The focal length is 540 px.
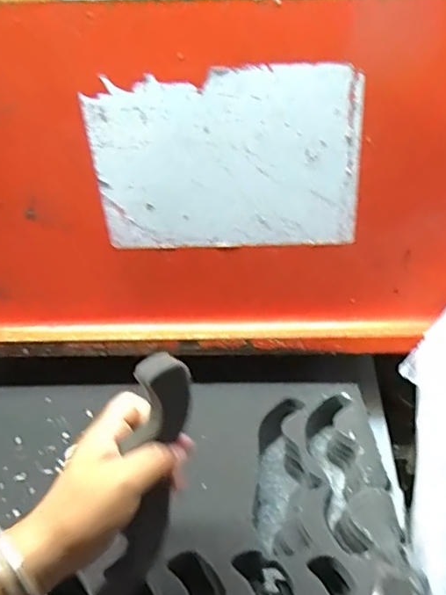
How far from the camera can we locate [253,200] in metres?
0.530

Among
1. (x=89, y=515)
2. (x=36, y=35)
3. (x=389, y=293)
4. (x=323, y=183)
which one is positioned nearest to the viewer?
(x=89, y=515)

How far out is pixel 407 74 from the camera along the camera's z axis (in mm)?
463

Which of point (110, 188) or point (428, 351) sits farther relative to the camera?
point (110, 188)

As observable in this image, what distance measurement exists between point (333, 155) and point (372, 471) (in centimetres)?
30.9

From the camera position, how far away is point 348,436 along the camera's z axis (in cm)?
55.9

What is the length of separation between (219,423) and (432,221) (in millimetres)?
313

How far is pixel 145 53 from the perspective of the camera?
46.1cm

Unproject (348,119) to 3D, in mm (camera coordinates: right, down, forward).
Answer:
(114, -160, 480)

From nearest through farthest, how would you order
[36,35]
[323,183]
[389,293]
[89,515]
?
[89,515]
[36,35]
[323,183]
[389,293]

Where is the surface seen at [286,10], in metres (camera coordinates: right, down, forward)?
(0.052, -0.231, 0.435)

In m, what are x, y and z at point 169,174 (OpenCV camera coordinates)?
(-0.050, -0.118, 0.525)

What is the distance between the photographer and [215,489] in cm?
51.9

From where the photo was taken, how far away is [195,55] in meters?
0.460

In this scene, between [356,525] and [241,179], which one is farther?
[241,179]

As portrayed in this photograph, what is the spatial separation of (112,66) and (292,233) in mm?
224

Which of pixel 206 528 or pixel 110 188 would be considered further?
pixel 110 188

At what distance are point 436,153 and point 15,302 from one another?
0.472m

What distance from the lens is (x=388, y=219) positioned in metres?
0.544

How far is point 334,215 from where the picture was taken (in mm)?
534

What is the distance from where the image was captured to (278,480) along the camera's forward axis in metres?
0.597

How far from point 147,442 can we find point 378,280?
31.4 centimetres

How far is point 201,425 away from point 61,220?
0.259 meters
